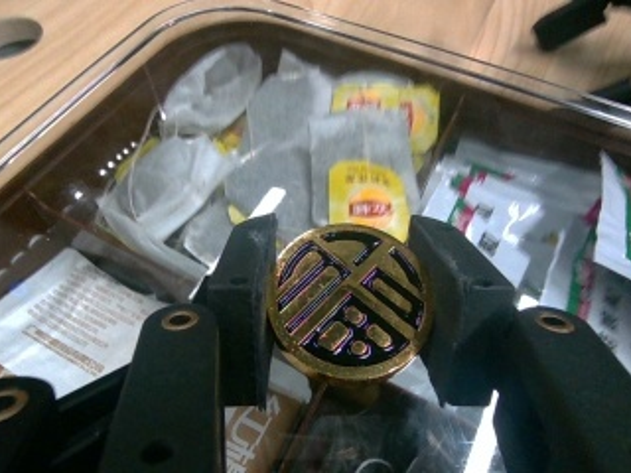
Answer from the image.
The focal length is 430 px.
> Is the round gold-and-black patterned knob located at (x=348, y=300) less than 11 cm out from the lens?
yes
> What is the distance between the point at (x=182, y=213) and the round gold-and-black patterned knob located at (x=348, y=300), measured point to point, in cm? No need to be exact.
About 9 cm, straight-line.
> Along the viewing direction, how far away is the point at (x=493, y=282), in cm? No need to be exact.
Around 8 cm.
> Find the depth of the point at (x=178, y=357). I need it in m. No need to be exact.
Depth: 0.06 m.
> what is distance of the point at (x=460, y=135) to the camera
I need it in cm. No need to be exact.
Around 19 cm.
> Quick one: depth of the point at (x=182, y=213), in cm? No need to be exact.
Estimated at 15 cm.
